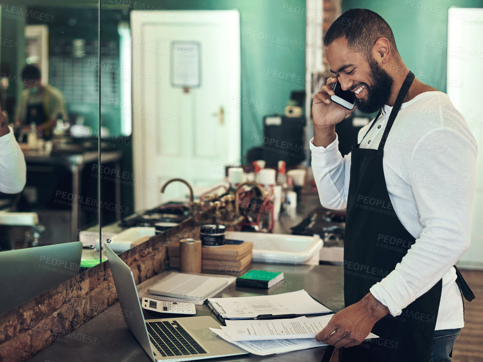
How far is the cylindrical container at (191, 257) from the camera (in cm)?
203.7
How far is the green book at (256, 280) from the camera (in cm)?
190.7
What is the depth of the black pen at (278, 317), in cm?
152.5
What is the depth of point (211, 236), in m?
2.150
